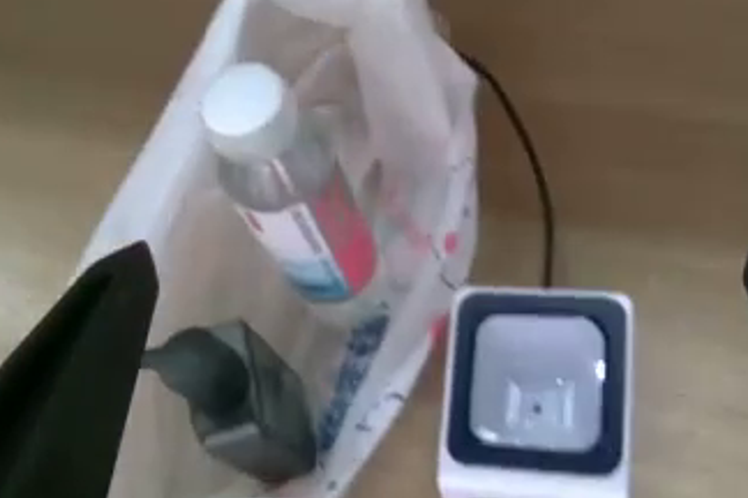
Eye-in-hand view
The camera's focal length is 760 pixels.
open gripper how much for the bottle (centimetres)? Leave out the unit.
5.1
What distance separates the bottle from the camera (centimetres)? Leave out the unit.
33.4
